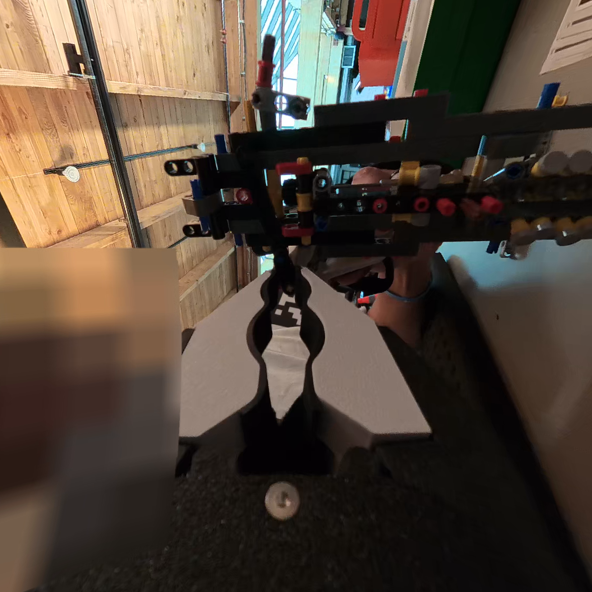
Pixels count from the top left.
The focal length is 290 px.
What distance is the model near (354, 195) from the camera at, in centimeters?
12.9 cm
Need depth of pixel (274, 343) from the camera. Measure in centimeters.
49.5 cm
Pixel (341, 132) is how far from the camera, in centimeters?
13.0 cm
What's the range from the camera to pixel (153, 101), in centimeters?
338.3 cm
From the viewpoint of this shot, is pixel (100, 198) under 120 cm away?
no
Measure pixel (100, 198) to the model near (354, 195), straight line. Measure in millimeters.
3571 mm
